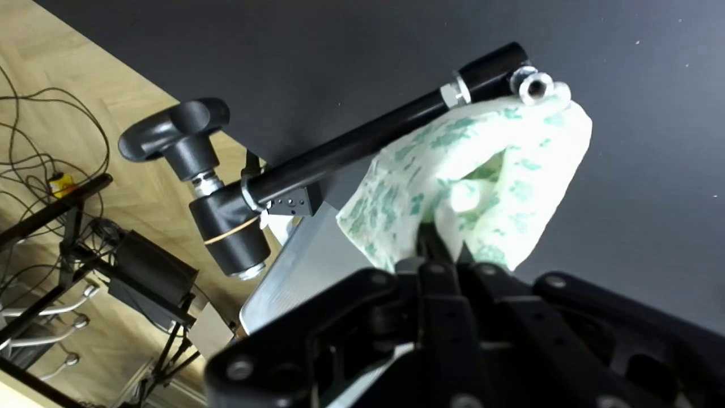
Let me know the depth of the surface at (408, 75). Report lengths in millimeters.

Around 425 mm.

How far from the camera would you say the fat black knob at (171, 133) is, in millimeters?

Estimated at 252 mm.

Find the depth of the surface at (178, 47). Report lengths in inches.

It's about 19 in away.

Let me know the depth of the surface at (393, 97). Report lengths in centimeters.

It's 44 cm away.

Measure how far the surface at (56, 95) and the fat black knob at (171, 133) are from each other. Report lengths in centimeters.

Around 179 cm.

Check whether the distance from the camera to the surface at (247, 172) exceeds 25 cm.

yes

